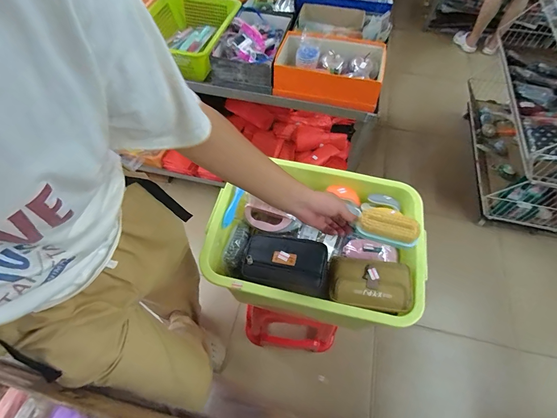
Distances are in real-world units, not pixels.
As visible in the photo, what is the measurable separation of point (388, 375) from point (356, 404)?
173 millimetres

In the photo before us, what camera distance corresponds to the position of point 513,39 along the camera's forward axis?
161.3 centimetres

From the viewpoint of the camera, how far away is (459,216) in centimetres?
156.1

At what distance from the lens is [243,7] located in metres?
1.073

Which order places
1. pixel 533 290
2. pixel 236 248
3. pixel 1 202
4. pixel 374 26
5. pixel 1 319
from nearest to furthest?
1. pixel 1 202
2. pixel 1 319
3. pixel 236 248
4. pixel 374 26
5. pixel 533 290

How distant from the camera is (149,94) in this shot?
1.079 ft

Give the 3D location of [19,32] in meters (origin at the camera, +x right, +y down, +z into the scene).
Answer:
(-0.172, -0.117, 0.199)

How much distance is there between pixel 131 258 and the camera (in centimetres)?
54.6

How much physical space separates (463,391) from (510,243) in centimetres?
73.2

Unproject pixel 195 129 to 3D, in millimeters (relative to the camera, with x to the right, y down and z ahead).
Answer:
(-113, -109, 410)

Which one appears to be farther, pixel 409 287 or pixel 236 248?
pixel 236 248

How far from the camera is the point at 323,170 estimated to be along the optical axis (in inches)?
32.24

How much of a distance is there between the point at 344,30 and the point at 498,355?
1.408 metres

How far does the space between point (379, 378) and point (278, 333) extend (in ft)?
1.476

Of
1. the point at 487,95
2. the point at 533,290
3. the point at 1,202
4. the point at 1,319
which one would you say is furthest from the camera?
the point at 487,95

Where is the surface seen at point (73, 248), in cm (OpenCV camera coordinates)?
(-27.7, 5.4, 40.3)

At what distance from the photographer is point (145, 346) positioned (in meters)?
0.584

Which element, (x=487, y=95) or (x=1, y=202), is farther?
(x=487, y=95)

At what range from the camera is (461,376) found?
1.175 m

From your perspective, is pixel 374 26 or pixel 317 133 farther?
pixel 317 133

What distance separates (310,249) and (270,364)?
83.6 centimetres

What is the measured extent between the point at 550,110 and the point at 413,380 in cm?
129.3

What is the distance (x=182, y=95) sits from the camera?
0.368 m
